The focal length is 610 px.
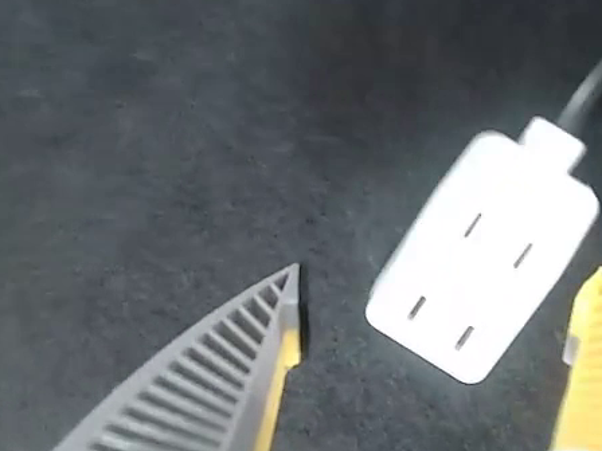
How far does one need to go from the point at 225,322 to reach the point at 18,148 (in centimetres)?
9.1

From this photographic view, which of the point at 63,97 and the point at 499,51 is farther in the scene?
the point at 63,97

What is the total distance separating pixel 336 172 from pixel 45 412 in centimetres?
11.4

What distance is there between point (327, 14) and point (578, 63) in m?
0.057

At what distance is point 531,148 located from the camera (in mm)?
118

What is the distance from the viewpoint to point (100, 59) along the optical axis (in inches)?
6.05

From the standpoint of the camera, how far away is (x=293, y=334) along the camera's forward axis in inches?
4.61

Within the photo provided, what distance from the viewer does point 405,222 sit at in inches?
5.77

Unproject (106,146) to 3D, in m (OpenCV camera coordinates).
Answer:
(-0.050, -0.020, 0.159)

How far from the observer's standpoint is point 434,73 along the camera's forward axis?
0.135m

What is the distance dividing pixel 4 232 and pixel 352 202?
9.7cm

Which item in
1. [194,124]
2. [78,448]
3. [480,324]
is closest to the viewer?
[78,448]

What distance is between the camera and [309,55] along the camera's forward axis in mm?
141

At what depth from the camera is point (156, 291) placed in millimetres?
167

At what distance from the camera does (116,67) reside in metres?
0.153

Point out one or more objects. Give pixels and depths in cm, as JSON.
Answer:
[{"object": "white outlet socket", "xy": [479, 259], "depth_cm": 12.3}]

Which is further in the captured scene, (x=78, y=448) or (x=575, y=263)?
(x=575, y=263)

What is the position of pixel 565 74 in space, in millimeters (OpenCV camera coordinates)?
(58, -33, 129)
